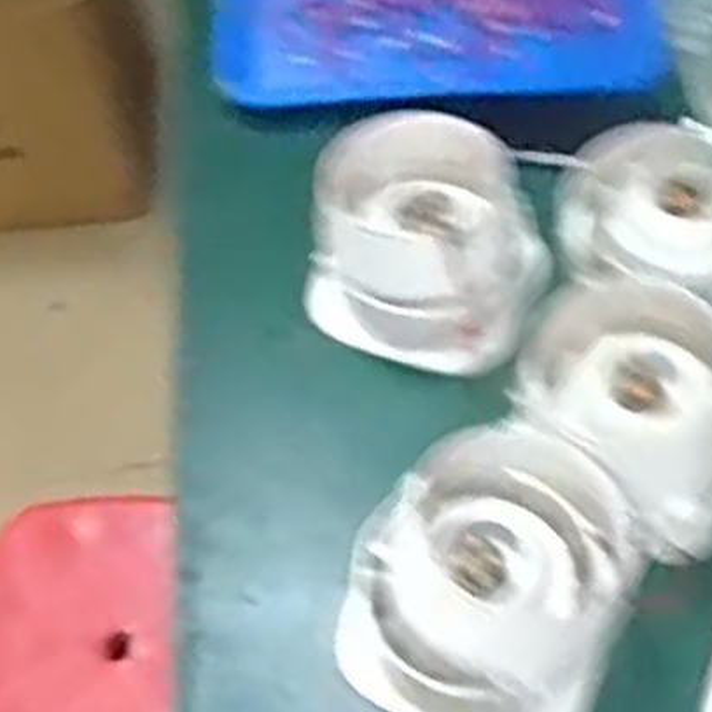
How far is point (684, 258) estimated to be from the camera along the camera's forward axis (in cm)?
81.0

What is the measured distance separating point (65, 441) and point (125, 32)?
0.57 meters

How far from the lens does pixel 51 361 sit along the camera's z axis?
1876 millimetres

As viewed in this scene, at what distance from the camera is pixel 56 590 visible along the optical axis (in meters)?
1.10

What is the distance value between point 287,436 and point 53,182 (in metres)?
1.13

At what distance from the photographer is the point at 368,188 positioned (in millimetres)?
828

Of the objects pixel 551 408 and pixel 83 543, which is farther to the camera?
pixel 83 543

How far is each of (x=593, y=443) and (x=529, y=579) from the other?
3.63 inches

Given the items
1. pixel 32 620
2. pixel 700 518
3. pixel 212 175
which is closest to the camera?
pixel 700 518

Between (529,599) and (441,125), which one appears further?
(441,125)

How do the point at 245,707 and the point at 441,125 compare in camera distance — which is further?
the point at 441,125

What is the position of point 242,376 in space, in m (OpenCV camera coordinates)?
(-0.074, 0.013, 0.858)

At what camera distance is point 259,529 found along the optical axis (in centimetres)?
78.2

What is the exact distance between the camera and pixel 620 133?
2.725ft

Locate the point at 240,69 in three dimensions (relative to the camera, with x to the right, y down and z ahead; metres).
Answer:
(-0.087, -0.217, 0.975)

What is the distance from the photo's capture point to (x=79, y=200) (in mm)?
1883

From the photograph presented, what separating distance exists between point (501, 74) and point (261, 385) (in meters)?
0.32

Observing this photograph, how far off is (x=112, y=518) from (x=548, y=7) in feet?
1.85

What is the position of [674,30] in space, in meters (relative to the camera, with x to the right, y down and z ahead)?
(0.245, -0.251, 0.972)

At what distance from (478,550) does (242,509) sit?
169 millimetres

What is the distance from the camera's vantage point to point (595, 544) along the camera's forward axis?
0.71 metres

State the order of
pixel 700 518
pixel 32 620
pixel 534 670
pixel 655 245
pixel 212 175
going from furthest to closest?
pixel 32 620 → pixel 212 175 → pixel 655 245 → pixel 700 518 → pixel 534 670

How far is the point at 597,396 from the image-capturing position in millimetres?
730
